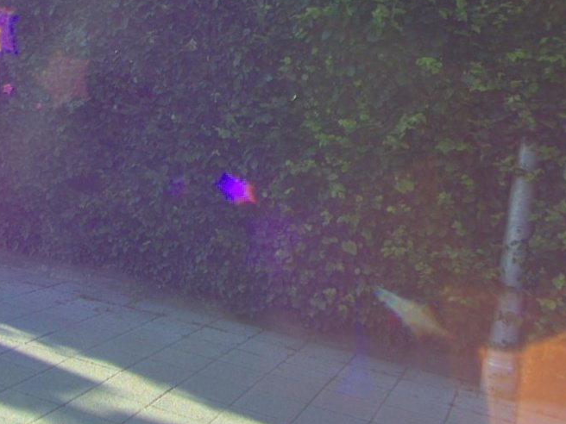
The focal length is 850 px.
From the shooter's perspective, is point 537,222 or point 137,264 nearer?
point 537,222

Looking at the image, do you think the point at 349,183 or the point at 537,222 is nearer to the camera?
the point at 537,222

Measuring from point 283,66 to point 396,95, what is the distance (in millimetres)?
705

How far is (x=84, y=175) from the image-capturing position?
19.8ft

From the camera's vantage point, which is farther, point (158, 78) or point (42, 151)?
point (42, 151)

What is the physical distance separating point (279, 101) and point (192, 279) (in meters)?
1.31

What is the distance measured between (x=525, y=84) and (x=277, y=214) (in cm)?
160

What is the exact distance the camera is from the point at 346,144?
5290 mm

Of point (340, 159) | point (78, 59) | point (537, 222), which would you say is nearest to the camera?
point (537, 222)

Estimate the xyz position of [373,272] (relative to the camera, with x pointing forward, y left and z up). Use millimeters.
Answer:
(5421, -506, -340)

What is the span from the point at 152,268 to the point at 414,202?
180 cm

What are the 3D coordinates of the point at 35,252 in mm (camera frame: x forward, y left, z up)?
(6236, 1832, -319)

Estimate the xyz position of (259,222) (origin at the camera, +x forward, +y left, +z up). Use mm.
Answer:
(5704, 163, -69)

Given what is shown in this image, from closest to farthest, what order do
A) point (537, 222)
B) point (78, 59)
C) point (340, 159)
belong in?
point (537, 222) → point (340, 159) → point (78, 59)

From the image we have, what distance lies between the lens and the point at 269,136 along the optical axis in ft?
18.3

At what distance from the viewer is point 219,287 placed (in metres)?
5.84

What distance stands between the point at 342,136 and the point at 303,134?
0.26 m

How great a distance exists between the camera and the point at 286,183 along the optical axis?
5539mm

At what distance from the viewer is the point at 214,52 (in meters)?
5.58

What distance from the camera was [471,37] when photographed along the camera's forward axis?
202 inches

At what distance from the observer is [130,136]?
5.84 meters

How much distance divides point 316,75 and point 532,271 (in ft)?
5.25

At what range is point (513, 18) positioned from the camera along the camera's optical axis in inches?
200
